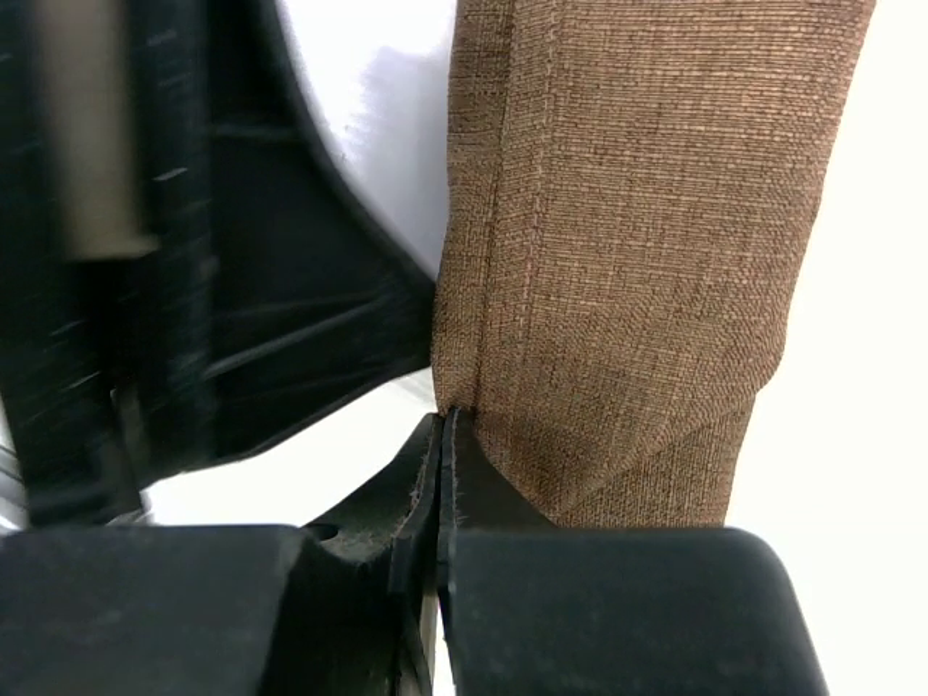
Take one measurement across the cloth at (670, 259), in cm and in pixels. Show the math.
Physical span ≈ 8.1 cm
Edges: (445, 245), (798, 268)
Span in pixels = sqrt((798 - 445)^2 + (268 - 245)^2) = 354 px
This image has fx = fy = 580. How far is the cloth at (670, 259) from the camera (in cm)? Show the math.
Distance from the camera = focal length * physical span / span in pixels = 580 * 8.1 / 354 = 13.3 cm
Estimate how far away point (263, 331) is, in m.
0.109
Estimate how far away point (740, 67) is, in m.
0.117
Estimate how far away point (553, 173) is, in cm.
13.1
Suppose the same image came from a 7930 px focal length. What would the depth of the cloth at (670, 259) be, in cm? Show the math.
Distance from the camera = focal length * physical span / span in pixels = 7930 * 8.1 / 354 = 181.4 cm
